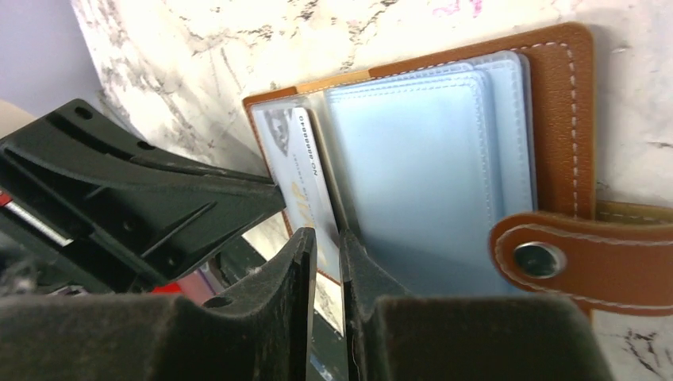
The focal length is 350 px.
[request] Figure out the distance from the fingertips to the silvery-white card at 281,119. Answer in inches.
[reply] 2.2 inches
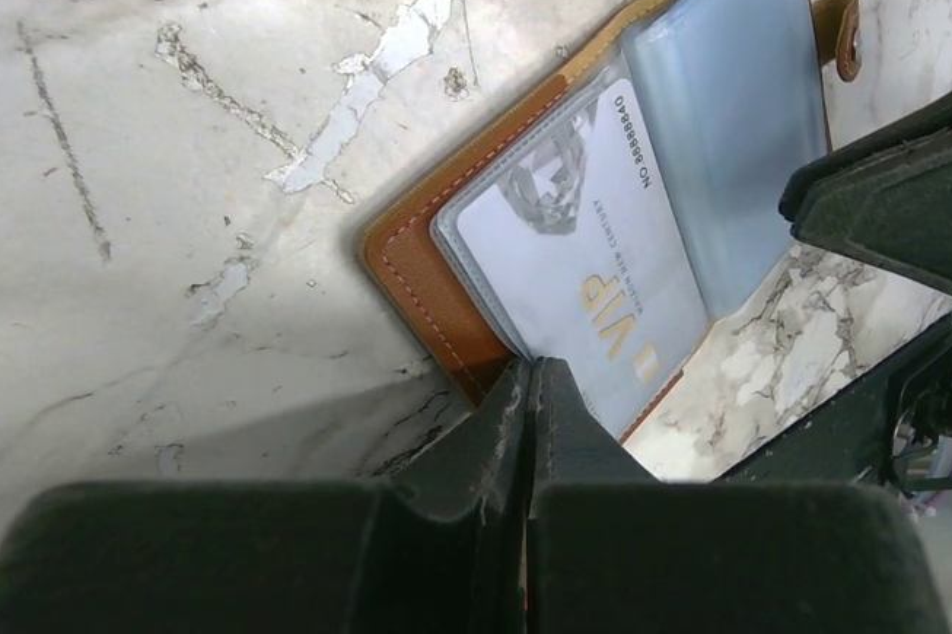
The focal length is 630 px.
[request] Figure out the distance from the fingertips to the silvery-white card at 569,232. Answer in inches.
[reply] 1.3 inches
